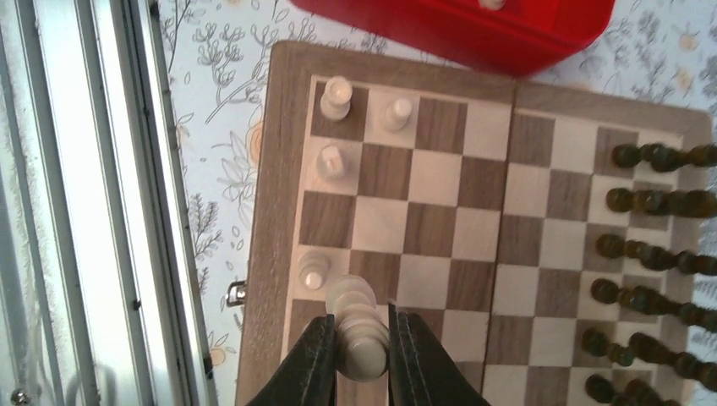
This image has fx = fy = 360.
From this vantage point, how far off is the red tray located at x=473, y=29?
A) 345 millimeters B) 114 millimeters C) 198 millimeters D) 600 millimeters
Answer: C)
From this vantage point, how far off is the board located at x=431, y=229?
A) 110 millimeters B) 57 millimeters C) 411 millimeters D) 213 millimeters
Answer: D)
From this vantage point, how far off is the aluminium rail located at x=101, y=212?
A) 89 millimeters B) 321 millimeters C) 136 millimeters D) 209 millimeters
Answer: D)
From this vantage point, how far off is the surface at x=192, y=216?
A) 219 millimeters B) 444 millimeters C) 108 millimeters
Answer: A)
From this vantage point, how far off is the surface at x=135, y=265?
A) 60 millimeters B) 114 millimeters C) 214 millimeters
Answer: C)
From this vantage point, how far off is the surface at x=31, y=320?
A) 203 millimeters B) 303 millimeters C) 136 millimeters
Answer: A)
